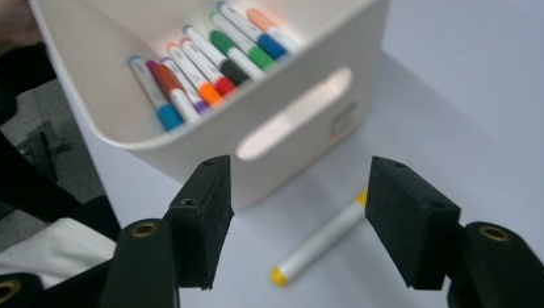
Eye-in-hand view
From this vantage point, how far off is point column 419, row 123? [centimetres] 25.6 centimetres
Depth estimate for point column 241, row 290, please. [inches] 9.0 inches
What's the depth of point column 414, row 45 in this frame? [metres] 0.292 metres
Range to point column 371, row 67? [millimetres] 181 millimetres
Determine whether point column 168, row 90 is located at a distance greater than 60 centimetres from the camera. no
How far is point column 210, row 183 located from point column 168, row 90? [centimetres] 24.3 centimetres
